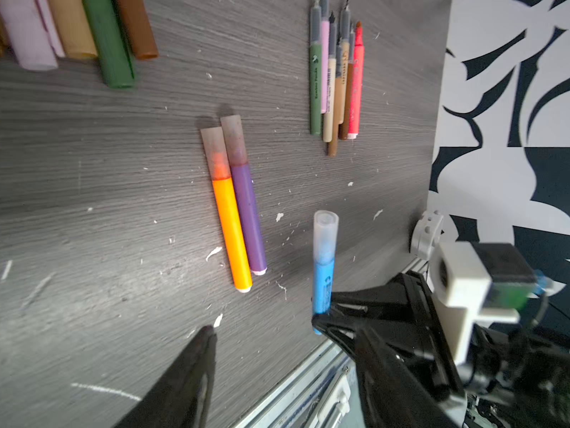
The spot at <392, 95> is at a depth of 38.0cm.
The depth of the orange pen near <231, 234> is 19.7cm.
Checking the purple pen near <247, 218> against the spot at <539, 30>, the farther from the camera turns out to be the spot at <539, 30>.
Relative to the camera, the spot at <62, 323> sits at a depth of 13.9cm.
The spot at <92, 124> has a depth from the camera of 13.1cm.
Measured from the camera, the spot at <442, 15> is 47.8cm away.
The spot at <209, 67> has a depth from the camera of 17.0cm.
